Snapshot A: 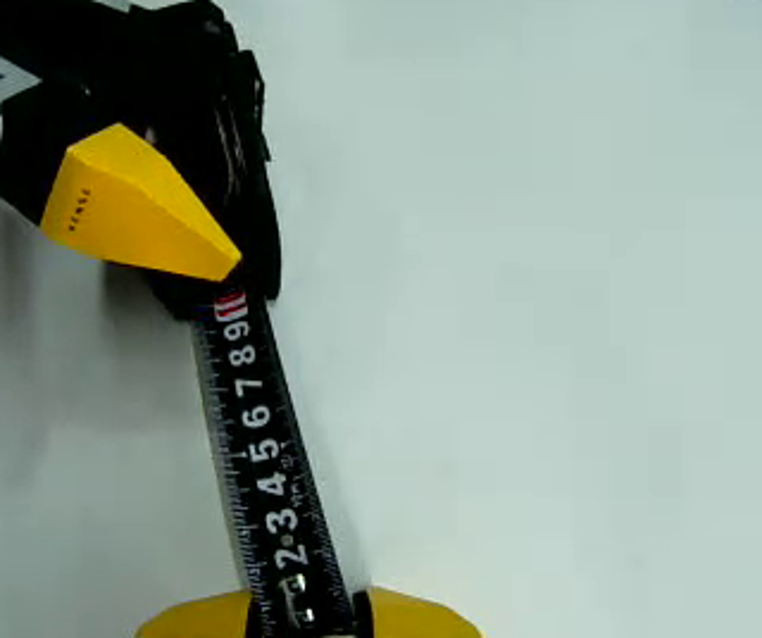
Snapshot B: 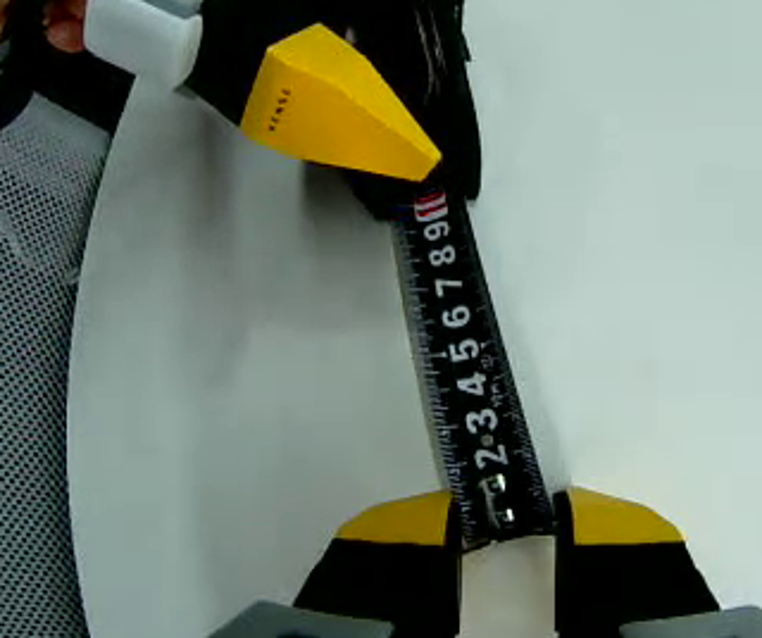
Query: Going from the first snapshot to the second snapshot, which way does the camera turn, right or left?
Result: left
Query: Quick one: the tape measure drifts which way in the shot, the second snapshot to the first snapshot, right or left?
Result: left
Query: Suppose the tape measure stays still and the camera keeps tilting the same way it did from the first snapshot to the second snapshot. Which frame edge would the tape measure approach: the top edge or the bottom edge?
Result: the top edge
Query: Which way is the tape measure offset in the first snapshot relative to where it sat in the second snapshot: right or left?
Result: left
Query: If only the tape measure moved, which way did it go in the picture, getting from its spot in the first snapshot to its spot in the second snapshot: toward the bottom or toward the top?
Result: toward the top
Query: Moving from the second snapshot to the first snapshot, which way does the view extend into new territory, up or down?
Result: up
